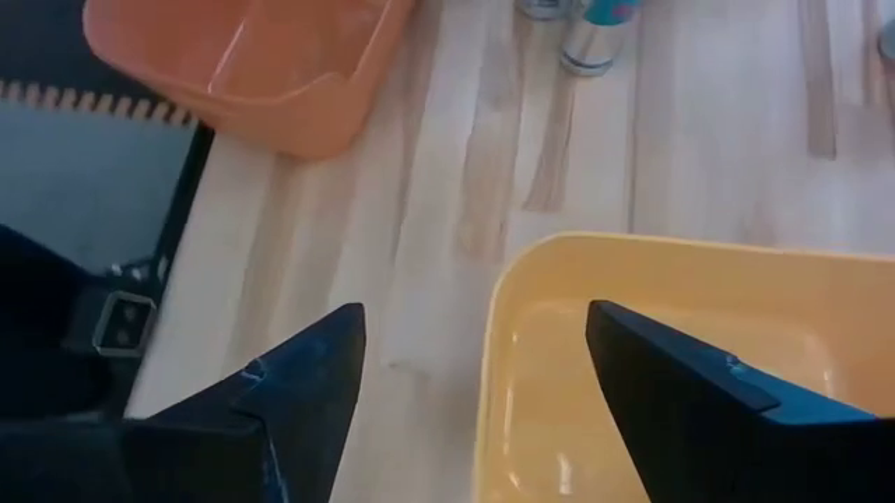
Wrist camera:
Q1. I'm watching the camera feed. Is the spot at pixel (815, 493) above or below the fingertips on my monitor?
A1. Below.

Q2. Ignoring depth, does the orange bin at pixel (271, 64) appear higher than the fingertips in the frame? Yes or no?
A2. Yes.

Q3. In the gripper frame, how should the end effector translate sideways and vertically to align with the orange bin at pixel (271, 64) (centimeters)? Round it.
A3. 17 cm left, 7 cm up.

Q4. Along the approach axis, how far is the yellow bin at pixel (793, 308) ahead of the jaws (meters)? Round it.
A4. 0.18 m.

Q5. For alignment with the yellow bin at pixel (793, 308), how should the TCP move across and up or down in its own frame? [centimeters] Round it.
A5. 23 cm right, 9 cm down.

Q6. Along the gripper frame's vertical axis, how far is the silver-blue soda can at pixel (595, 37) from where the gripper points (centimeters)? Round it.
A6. 9 cm up.

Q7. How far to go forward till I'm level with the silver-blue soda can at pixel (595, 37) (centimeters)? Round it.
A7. 30 cm.

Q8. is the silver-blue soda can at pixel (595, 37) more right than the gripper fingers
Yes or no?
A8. Yes.

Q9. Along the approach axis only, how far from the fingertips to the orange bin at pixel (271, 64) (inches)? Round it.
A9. 14 in.

